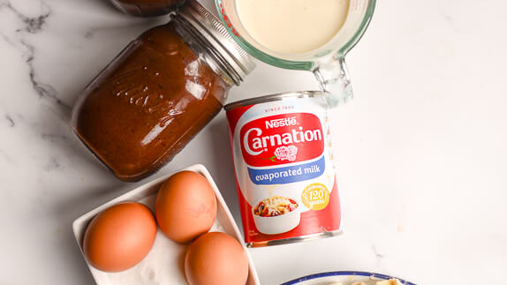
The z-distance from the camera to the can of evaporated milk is 22.0 inches.
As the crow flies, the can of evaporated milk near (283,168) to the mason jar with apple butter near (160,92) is 3.8 inches.
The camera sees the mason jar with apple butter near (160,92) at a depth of 21.9 inches.
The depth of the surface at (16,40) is 24.3 inches.
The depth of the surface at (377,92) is 24.8 inches.
